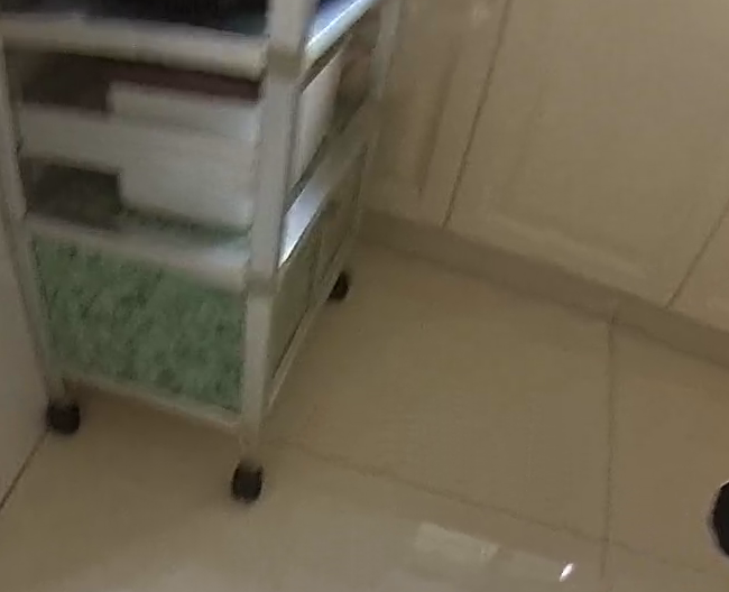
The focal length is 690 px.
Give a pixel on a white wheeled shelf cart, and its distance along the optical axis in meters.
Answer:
(169, 186), 0.710 meters

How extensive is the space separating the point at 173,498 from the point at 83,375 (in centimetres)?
22.4

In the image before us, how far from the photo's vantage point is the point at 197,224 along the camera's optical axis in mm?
733

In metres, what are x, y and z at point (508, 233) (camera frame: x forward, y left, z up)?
(1.227, -0.249, 0.113)

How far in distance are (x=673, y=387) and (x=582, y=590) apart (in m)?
0.48

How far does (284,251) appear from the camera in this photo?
0.76 metres

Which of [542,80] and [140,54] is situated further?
[542,80]

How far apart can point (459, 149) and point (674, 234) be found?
381mm

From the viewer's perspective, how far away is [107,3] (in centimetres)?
60.4

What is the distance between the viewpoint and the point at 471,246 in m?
1.26

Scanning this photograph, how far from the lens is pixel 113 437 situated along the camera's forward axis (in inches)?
38.13

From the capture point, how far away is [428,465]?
1.00 metres

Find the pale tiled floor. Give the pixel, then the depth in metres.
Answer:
[439, 444], 1.030 metres

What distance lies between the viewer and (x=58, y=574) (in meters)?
0.80

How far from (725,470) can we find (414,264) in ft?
2.18

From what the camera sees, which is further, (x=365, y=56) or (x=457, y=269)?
(x=457, y=269)

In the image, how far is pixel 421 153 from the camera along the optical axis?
1168mm

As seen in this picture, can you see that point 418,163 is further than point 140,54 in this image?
Yes

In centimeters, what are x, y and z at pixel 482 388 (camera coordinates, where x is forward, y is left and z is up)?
(111.9, -18.8, -14.5)
